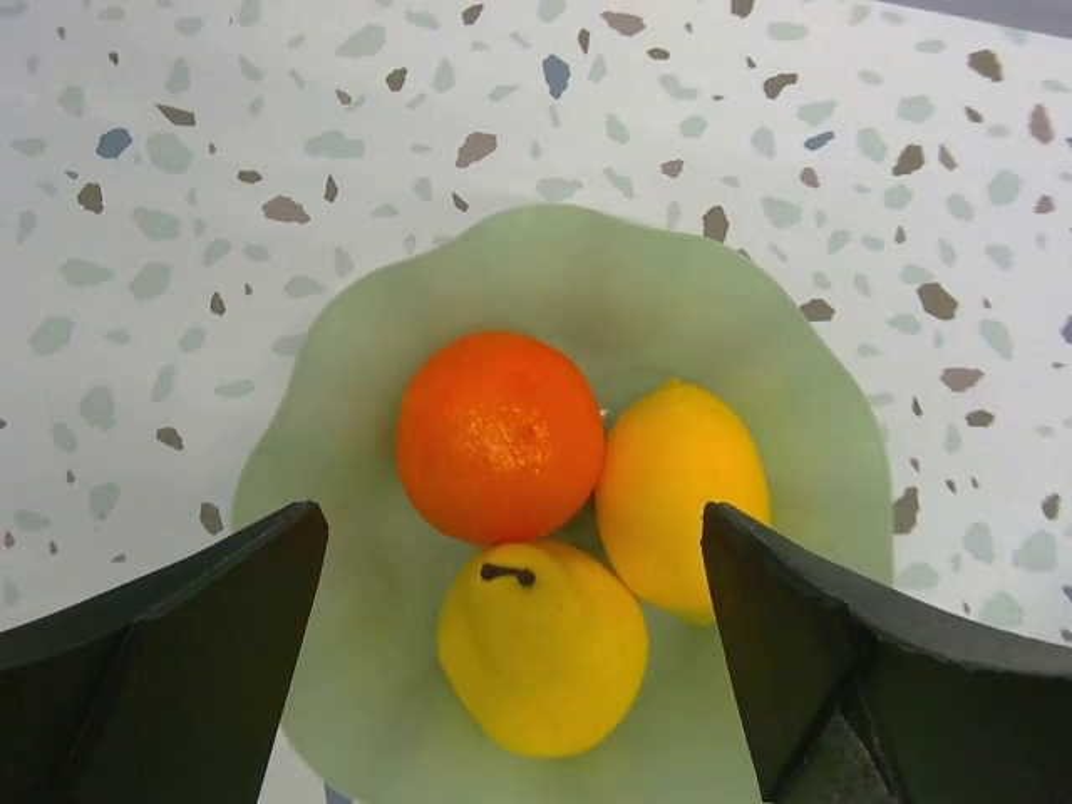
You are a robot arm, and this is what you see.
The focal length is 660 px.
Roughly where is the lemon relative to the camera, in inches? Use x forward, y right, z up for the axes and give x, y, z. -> (8.7, 1.8, -1.2)
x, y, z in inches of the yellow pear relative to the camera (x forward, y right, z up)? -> (7.8, 0.0, -2.8)
